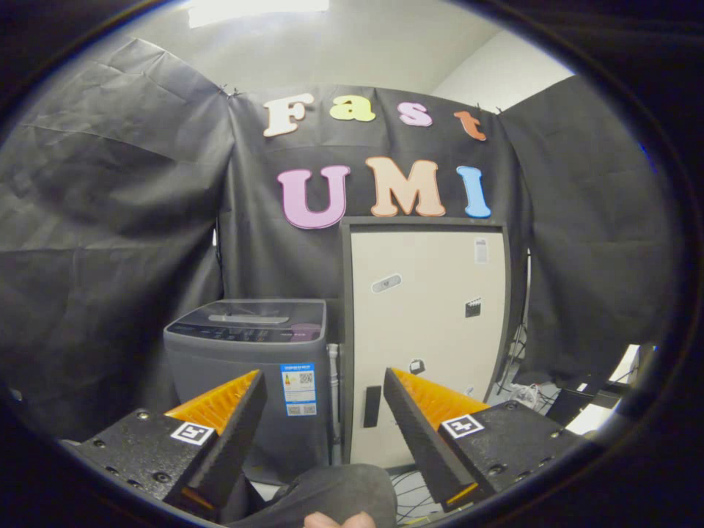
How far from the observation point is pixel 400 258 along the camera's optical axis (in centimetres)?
38.0

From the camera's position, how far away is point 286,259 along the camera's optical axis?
87.7cm

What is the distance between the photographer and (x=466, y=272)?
39.2 cm

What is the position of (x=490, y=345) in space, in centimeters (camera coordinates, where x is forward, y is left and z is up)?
(39.2, -27.7, -17.8)

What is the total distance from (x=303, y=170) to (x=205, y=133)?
0.46m

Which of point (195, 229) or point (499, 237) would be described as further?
point (195, 229)

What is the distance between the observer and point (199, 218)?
70.5 centimetres

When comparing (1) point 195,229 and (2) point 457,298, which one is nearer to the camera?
(2) point 457,298

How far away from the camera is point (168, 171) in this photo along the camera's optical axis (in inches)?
21.47

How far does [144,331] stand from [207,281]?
31.4cm

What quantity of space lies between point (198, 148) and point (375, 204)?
2.432 feet

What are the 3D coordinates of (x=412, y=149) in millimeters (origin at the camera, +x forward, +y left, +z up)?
(948, -284, 587)

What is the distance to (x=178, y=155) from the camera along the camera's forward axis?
1.902ft

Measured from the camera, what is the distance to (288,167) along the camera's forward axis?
2.913 ft

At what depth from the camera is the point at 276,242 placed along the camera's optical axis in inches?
34.41

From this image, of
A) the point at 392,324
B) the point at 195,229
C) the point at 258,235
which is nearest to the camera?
the point at 392,324

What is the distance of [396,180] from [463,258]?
2.156ft
